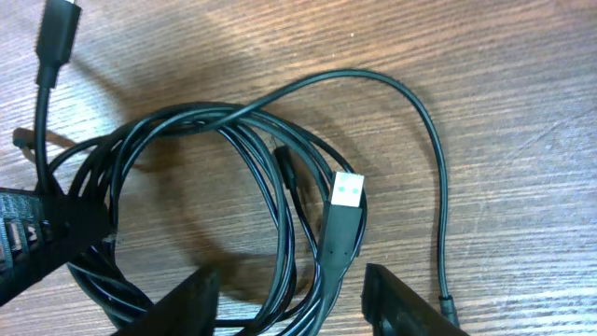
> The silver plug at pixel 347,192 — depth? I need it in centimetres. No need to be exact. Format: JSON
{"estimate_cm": 12}
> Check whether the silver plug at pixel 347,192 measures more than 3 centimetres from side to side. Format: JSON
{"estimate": false}
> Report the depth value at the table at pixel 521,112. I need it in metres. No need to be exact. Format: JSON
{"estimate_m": 0.14}
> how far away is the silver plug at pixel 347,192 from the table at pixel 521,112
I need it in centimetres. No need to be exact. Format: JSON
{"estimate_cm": 9}
